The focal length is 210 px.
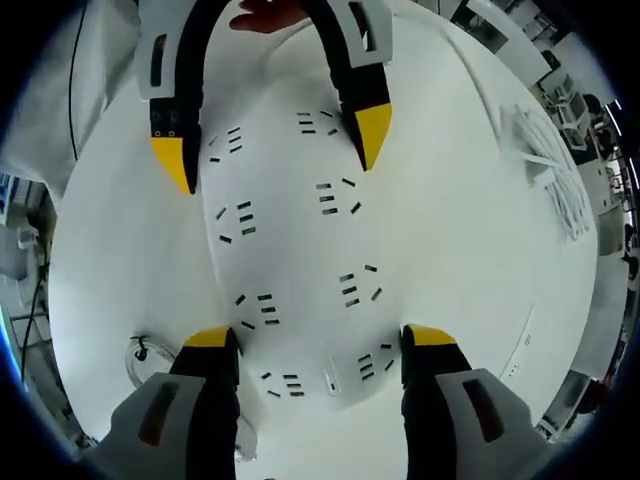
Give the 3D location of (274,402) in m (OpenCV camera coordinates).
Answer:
(-0.026, 0.095, 0.093)

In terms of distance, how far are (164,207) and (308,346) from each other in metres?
0.133

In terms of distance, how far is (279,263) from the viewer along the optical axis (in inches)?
3.99

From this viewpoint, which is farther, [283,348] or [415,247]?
[415,247]

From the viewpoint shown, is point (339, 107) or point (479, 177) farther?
point (479, 177)

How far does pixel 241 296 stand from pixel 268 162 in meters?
0.073

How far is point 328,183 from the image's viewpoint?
11.1 cm

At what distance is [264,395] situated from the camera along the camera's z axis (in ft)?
0.303

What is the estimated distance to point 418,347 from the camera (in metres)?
0.076

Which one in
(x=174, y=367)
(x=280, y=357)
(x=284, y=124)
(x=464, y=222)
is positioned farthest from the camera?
(x=464, y=222)

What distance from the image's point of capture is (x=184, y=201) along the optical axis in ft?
0.403

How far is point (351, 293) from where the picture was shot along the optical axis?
10.2 centimetres

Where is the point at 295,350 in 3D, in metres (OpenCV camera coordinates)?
(-0.012, 0.056, 0.094)

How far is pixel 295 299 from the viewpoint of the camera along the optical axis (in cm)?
9.9

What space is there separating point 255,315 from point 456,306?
5.58 inches

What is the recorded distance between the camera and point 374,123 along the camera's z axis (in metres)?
0.096

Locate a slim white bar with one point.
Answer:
(520, 350)

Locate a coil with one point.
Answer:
(141, 351)

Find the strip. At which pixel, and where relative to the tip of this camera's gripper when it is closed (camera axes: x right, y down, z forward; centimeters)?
(249, 231), offset (-4.7, -5.9, -2.4)

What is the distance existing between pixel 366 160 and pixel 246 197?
0.071 metres
